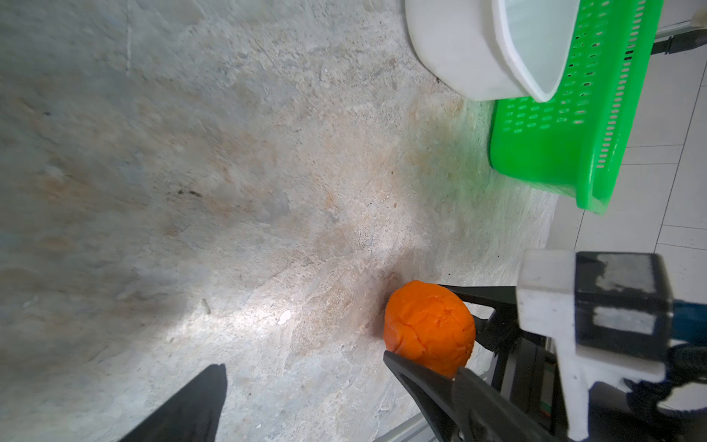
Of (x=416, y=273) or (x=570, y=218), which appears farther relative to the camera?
(x=570, y=218)

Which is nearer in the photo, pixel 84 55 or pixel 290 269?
pixel 84 55

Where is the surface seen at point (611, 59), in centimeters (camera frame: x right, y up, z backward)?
(20.8, 12.6, -19.2)

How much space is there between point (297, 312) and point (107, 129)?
0.391 ft

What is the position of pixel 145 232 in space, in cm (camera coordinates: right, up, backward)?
(-8.0, 0.0, -10.0)

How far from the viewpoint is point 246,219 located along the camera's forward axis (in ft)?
0.409

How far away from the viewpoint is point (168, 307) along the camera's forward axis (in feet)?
0.359

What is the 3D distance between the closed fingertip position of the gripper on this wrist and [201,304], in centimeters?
7.4

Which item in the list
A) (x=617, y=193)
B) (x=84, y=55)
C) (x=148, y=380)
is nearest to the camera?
(x=84, y=55)

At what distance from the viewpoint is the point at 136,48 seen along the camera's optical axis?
88 mm

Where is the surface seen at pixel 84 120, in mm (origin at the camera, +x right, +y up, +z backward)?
(-88, 36, -84)

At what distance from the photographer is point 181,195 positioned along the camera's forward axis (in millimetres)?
105

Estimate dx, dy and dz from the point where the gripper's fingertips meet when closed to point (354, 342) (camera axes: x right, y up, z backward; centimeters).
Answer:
(0.9, -3.1, -10.0)

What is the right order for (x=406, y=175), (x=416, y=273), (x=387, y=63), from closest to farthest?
(x=387, y=63), (x=406, y=175), (x=416, y=273)

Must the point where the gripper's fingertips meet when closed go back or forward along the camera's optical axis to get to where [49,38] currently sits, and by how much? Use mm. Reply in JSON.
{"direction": "back", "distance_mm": 19}

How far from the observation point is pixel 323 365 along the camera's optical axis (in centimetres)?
17.8

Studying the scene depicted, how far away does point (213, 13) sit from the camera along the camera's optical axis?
10.1cm

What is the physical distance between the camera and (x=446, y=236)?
0.263 metres

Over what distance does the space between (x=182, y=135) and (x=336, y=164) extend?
0.081 meters

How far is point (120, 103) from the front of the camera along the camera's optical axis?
0.089 metres

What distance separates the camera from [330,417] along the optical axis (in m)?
0.193

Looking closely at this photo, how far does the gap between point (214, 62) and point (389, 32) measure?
117 millimetres

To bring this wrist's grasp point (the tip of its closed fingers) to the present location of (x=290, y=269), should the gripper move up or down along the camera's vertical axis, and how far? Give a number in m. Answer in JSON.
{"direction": "up", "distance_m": 0.030}

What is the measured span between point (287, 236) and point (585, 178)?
25.6 centimetres

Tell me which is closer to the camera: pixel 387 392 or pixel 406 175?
pixel 406 175

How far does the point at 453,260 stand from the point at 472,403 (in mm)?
221

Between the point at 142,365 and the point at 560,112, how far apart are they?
34.7 centimetres
